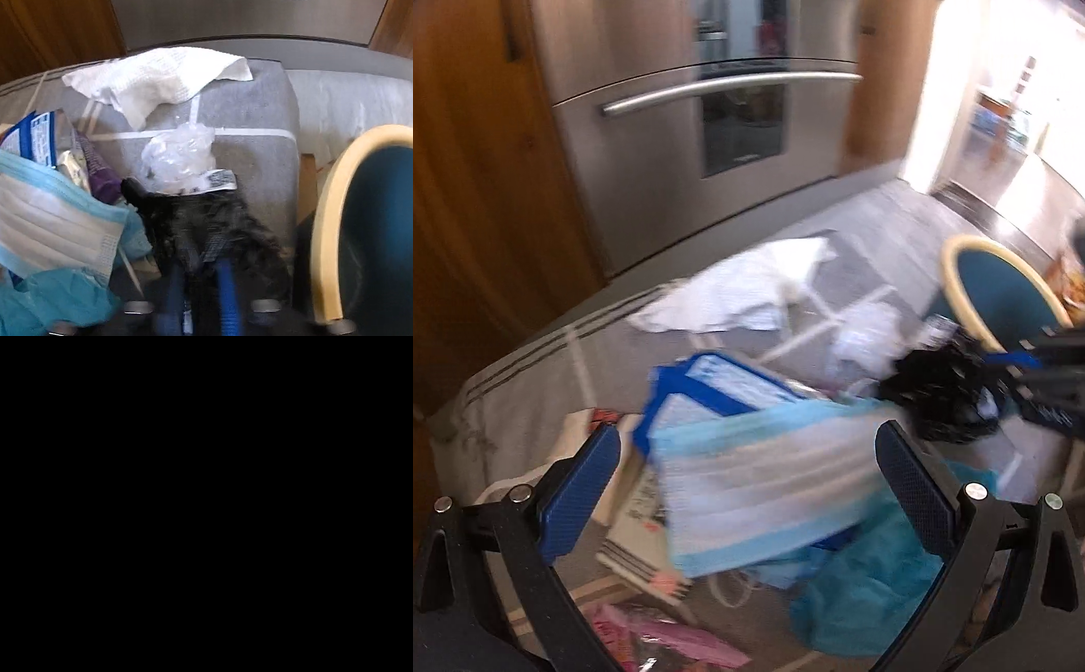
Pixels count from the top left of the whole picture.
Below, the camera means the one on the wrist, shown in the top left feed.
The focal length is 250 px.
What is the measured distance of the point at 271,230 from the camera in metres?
0.19

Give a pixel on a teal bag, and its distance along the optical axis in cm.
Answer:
[40,307], 11.6 cm

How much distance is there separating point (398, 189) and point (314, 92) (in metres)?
0.39

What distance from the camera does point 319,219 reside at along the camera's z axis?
6.07 inches

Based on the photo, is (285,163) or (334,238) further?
(285,163)

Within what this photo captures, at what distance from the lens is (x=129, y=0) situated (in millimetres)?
391

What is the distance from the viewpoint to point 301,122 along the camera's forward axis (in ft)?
1.73

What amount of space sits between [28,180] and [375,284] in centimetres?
44.3

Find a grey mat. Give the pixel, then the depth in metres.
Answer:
(243, 120), 0.245 metres

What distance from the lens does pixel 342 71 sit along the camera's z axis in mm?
600

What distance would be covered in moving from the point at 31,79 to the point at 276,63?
1.226 ft

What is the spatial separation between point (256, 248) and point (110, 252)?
0.10 meters

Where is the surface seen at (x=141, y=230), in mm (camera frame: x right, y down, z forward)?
(-49, 46, 179)

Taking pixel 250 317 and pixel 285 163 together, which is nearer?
pixel 250 317

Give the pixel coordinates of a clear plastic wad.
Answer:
(178, 153)

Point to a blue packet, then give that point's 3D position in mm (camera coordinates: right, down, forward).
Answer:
(36, 137), at (-155, -33, 190)

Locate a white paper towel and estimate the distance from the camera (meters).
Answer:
(154, 79), 0.238 meters

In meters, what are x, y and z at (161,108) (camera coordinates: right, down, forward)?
(-0.048, -0.065, 0.261)

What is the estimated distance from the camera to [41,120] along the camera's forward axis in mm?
200

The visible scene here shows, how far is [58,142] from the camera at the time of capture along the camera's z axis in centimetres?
18.6

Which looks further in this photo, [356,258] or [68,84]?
[356,258]

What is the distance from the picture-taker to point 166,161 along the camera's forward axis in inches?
7.45

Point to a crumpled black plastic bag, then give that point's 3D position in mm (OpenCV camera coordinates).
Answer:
(227, 230), at (11, 31, 124)
